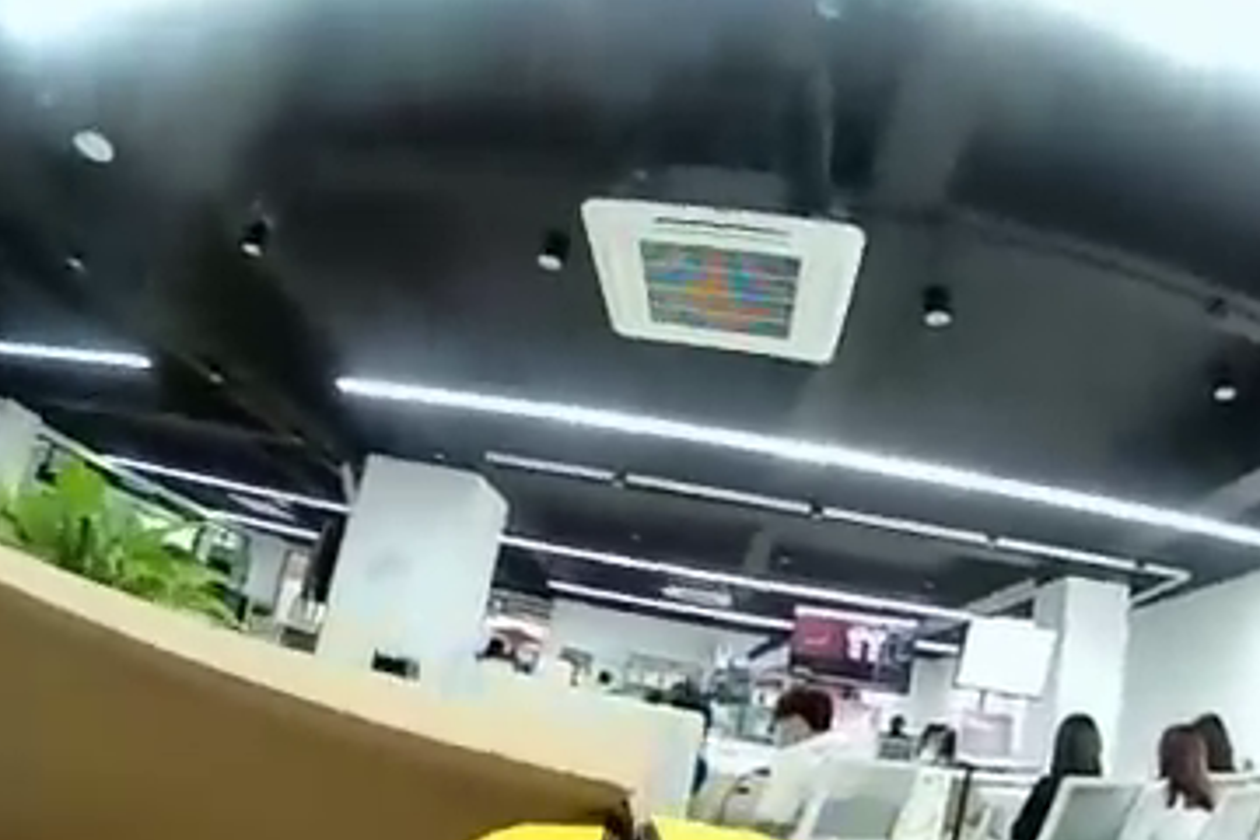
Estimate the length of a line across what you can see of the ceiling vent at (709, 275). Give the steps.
Actual size ≈ 94.3 cm
Opposite edges: (597, 260), (850, 295)
Size in the image = √((850 − 597)² + (295 − 260)²) = 255 px
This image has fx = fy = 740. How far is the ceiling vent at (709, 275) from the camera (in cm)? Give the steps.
Depth = focal length × actual size ÷ size in the image = 740 × 94.3 ÷ 255 = 273.7 cm
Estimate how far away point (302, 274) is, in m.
3.317
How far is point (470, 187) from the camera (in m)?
2.622
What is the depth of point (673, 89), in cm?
205.2
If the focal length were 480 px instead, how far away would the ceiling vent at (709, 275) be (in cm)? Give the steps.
Depth = focal length × actual size ÷ size in the image = 480 × 94.3 ÷ 255 = 177.5 cm
